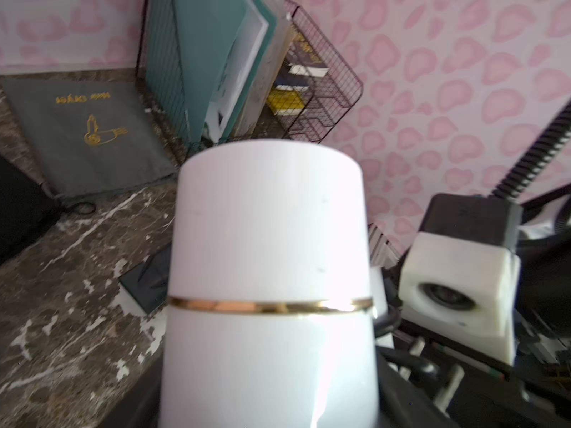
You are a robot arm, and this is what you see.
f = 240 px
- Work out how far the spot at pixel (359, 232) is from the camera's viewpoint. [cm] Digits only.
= 6.8
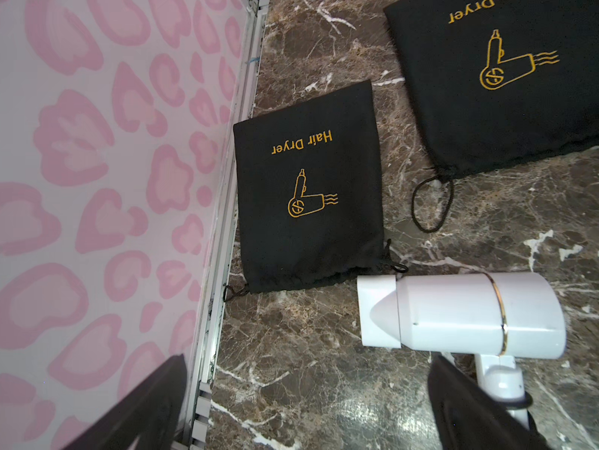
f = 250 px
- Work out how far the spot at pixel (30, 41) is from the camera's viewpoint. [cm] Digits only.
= 22.0
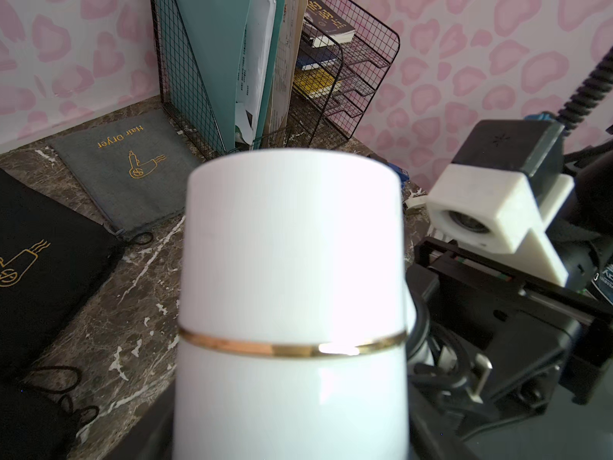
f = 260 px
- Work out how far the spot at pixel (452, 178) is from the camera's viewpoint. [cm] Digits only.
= 11.4
